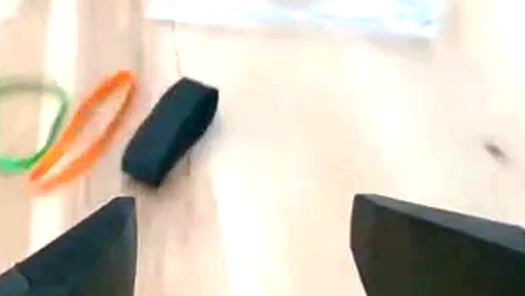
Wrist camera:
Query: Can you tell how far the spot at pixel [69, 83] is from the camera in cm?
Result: It's about 30.0 cm away.
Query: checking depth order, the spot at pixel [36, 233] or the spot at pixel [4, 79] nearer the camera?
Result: The nearer one is the spot at pixel [36, 233].
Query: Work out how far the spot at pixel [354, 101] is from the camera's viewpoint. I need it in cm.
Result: Around 28.6 cm.
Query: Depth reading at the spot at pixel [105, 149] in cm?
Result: I'd say 27.3 cm.
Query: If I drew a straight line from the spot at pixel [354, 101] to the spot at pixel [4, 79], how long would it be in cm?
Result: Just about 19.6 cm.
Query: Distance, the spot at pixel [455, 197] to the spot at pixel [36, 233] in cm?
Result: They're about 18.8 cm apart.
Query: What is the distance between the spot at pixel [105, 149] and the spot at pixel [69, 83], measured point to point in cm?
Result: About 5.5 cm.
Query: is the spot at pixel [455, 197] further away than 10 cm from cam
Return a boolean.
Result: True
